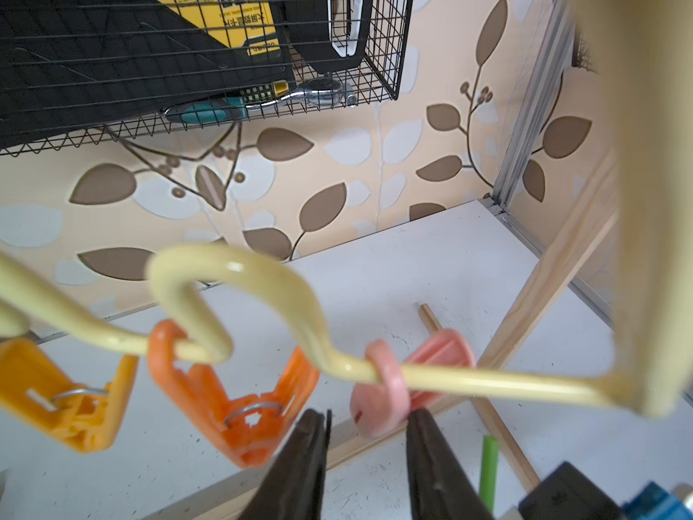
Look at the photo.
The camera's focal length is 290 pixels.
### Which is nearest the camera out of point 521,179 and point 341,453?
Point 341,453.

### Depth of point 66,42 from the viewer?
19.3 cm.

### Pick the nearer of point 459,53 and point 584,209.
Point 584,209.

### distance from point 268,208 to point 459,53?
39.5 cm.

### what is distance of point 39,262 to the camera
45.9 cm.

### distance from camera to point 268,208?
52.0 cm.

